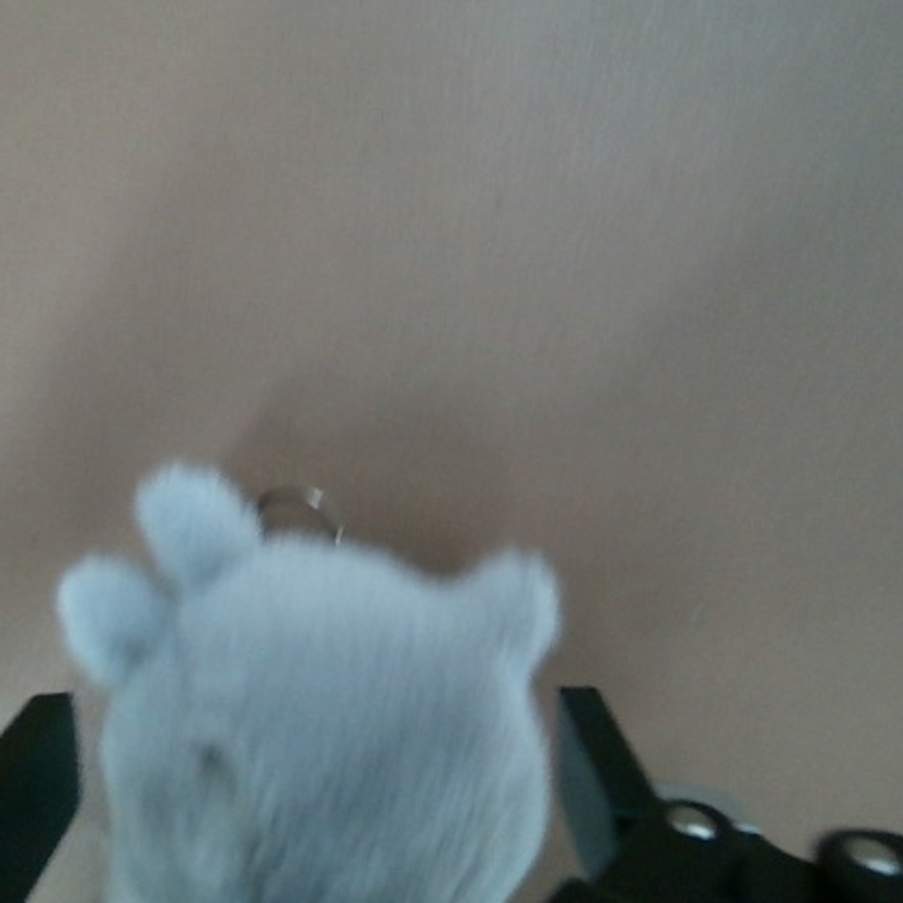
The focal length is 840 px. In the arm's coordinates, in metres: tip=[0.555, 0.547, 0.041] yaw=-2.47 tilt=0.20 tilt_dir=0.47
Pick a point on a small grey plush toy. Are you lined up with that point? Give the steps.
Small grey plush toy: pixel (323, 681)
Spot straight below the gripper: (317, 706)
Gap right in the image ~ 0.005 m
Gap up in the image ~ 0.013 m
Image right, in the arm's axes = (cos(yaw), sin(yaw)) = (cos(-2.47), sin(-2.47)) = (-0.783, -0.622)
Image up, in the arm's axes = (-sin(yaw), cos(yaw)) = (0.622, -0.783)
Move = gap right * image right + gap up * image up = 0.005 * (-0.783, -0.622) + 0.013 * (0.622, -0.783) = (0.004, -0.013) m
Goal = tip + move = (0.555, 0.547) + (0.004, -0.013) = (0.559, 0.534) m
Length of the move = sqrt(0.004**2 + (-0.013)**2) = 0.014 m
Lined up (within 0.02 m)? 0.014 < 0.02, so yes
